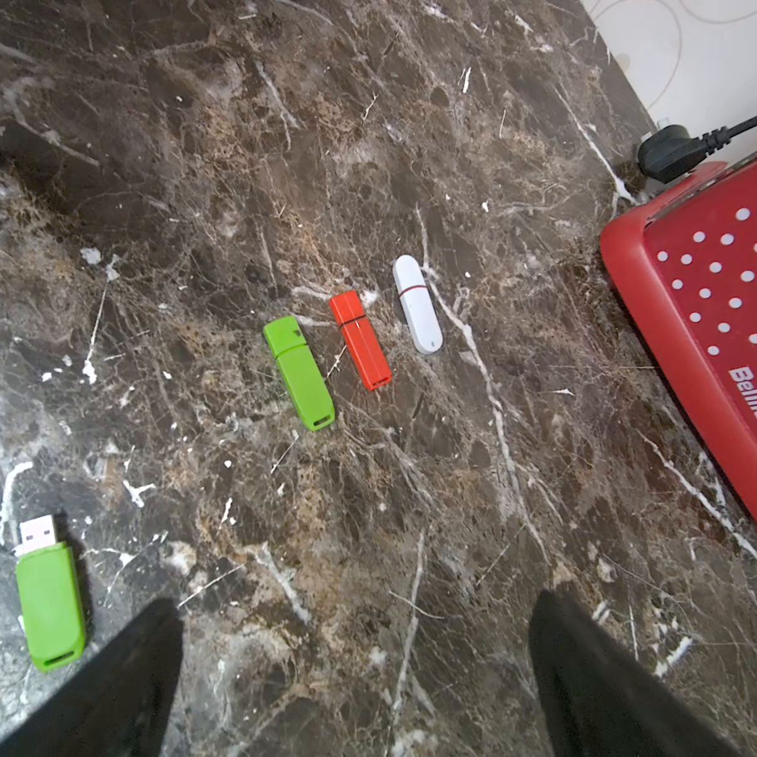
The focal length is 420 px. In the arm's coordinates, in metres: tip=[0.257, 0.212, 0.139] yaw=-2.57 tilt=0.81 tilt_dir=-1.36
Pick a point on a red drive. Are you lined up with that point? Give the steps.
Red drive: pixel (346, 303)
Spot straight below the gripper: (273, 557)
Gap right in the image: about 0.031 m
Gap up in the image: about 0.128 m
Image right, in the arm's axes = (cos(yaw), sin(yaw)) = (cos(-2.57), sin(-2.57)) = (-0.841, -0.541)
Image up, in the arm's axes = (-sin(yaw), cos(yaw)) = (0.541, -0.841)
Move = gap right * image right + gap up * image up = 0.031 * (-0.841, -0.541) + 0.128 * (0.541, -0.841) = (0.043, -0.124) m
New position = tip + move = (0.257, 0.212) + (0.043, -0.124) = (0.300, 0.088) m
Distance to move = sqrt(0.043^2 + (-0.124)^2) = 0.131 m
Lined up (within 0.02 m)? 0.131 >= 0.02, so no
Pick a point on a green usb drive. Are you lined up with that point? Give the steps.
Green usb drive: pixel (282, 332)
Spot straight below the gripper: (273, 557)
Gap right in the image: about -0.004 m
Gap up in the image: about 0.107 m
Image right, in the arm's axes = (cos(yaw), sin(yaw)) = (cos(-2.57), sin(-2.57)) = (-0.841, -0.541)
Image up, in the arm's axes = (-sin(yaw), cos(yaw)) = (0.541, -0.841)
Move = gap right * image right + gap up * image up = -0.004 * (-0.841, -0.541) + 0.107 * (0.541, -0.841) = (0.061, -0.088) m
New position = tip + move = (0.257, 0.212) + (0.061, -0.088) = (0.318, 0.124) m
Distance to move = sqrt(0.061^2 + (-0.088)^2) = 0.107 m
Lined up (within 0.02 m)? 0.107 >= 0.02, so no
